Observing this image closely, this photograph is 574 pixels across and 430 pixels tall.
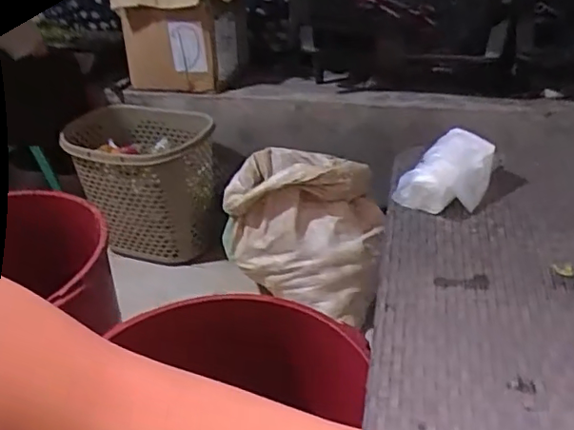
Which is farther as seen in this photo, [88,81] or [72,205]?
[88,81]

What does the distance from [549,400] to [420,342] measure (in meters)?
0.116

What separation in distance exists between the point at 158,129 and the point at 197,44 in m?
0.271

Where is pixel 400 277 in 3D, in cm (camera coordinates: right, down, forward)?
(12.0, 6.6, 61.5)

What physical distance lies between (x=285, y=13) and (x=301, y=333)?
119.8 cm

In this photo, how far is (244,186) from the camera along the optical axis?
152.1 centimetres

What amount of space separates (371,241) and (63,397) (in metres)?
1.246

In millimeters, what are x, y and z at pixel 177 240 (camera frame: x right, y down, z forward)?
(-308, 71, 1632)

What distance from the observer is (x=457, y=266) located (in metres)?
0.623

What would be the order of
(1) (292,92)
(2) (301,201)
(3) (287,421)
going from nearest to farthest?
(3) (287,421), (2) (301,201), (1) (292,92)

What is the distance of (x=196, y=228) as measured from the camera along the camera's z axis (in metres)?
1.614

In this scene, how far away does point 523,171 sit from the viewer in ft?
2.529

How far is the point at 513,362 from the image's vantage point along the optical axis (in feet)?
1.671

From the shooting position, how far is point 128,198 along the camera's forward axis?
159.2cm

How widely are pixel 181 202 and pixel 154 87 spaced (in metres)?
0.372

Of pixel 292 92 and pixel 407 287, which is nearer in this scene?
pixel 407 287

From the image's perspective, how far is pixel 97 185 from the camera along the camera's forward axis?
1.604 metres

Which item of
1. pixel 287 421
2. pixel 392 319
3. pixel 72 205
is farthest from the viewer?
pixel 72 205

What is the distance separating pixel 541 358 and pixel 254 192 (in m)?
0.985

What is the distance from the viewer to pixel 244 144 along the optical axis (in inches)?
67.92

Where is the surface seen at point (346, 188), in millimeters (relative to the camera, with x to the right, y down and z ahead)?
(152, -66, 1467)

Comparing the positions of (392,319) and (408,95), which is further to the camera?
(408,95)

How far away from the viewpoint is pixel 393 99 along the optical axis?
1.603 m
